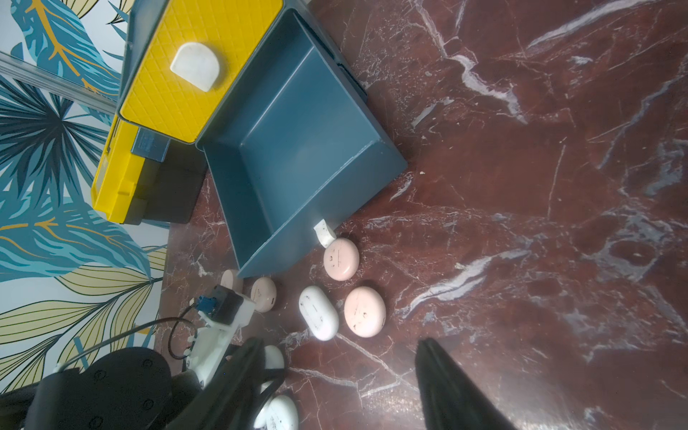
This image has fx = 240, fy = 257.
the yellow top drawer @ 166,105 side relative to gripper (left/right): left
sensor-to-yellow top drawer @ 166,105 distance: 25.1 centimetres
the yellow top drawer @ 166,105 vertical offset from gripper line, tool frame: up by 6.8 centimetres
